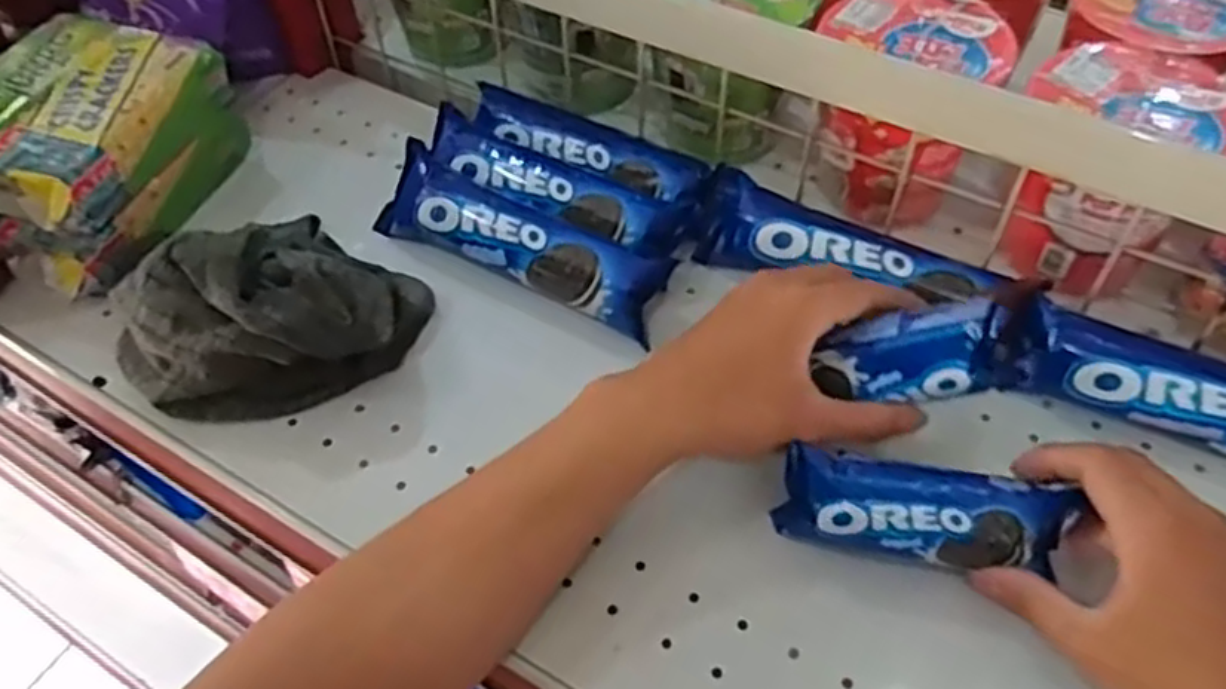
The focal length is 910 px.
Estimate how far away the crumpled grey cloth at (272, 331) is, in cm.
49.7
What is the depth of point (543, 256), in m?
0.51
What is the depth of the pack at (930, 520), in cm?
41.2
